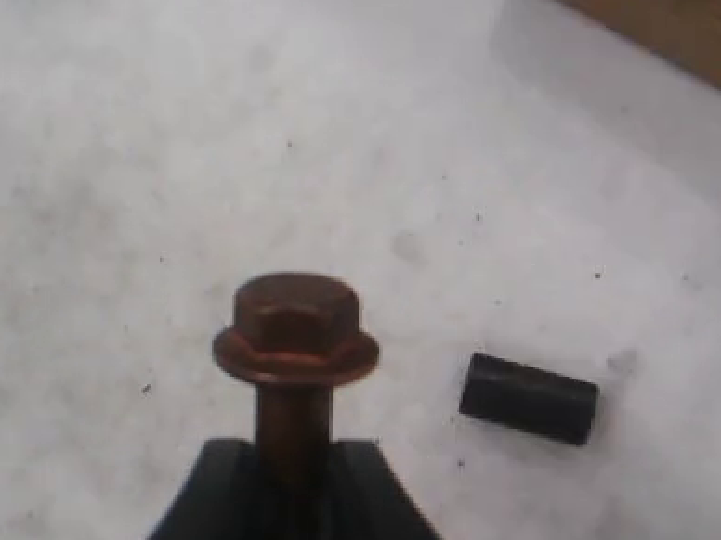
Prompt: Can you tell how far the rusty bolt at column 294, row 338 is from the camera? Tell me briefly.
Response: 10.7cm from the camera.

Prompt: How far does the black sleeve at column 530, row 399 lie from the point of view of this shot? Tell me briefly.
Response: Looks like 24.6cm.

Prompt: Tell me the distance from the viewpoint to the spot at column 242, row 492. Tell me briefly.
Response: Depth: 9.9cm.

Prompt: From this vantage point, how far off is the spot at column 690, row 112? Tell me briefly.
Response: Maybe 27.1cm.

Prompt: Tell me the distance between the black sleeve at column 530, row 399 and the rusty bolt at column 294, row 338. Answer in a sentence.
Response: They're about 15.1cm apart.

